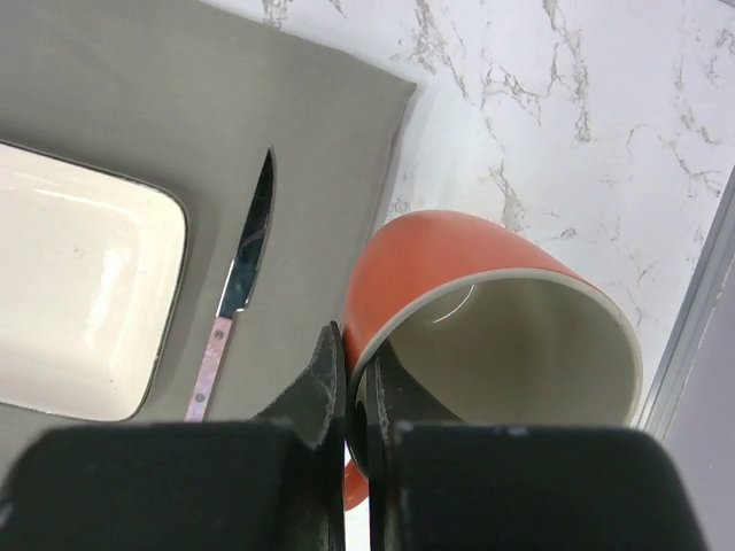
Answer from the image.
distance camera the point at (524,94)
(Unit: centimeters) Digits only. 32.4
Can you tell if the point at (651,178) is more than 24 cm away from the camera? yes
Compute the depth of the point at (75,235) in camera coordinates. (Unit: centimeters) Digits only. 28.3
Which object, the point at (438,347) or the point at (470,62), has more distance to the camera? point at (470,62)
